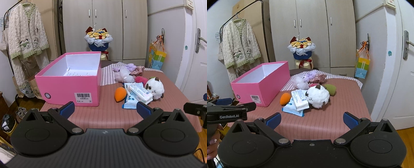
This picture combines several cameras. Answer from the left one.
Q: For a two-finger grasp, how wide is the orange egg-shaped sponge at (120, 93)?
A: Best guess: 4.1 cm.
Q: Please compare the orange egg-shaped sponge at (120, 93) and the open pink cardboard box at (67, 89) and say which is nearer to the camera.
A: It looks like the open pink cardboard box is nearer.
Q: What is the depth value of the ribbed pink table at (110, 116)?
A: About 26.2 cm.
